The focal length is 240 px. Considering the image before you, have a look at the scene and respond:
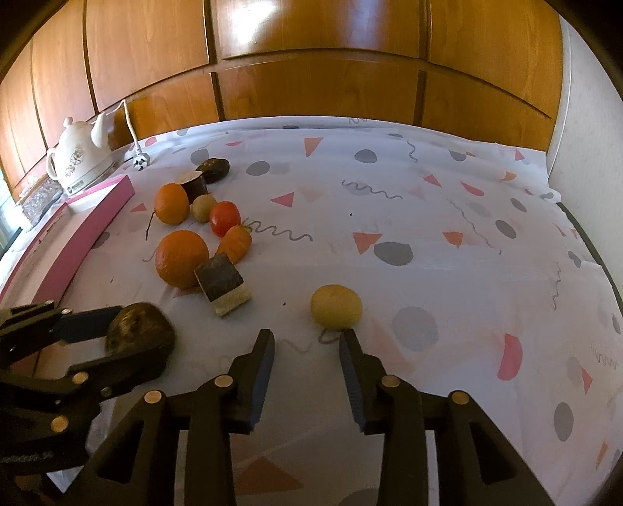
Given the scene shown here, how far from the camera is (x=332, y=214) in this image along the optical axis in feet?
0.69

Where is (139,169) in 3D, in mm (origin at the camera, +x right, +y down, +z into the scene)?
(-309, -191, 337)

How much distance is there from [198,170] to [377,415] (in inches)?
11.79

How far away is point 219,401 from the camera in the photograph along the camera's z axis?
0.216ft

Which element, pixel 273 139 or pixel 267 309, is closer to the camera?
pixel 267 309

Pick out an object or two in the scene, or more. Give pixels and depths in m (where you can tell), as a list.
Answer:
- white kettle [80,158]
- carrot [234,242]: 0.164 m
- small yellow-brown fruit [336,306]: 0.122 m
- red tomato [225,218]: 0.181 m
- pink-edged white board [97,218]

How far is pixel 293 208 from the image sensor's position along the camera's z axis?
218 mm

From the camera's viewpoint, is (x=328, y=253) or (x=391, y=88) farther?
(x=391, y=88)

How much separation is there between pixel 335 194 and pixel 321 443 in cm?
21.4

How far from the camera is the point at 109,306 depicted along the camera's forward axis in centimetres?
14.1

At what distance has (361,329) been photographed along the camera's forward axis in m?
0.13

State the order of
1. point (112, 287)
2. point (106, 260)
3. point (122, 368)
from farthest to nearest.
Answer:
point (106, 260) > point (112, 287) > point (122, 368)

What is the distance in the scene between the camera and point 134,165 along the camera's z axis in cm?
33.0

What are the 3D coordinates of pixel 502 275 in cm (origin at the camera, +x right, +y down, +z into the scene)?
(16.7, 0.3, 15.1)

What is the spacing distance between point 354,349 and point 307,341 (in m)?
0.04

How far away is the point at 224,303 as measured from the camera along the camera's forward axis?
0.13 metres

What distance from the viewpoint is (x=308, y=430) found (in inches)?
3.71

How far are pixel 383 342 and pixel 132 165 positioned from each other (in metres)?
0.55
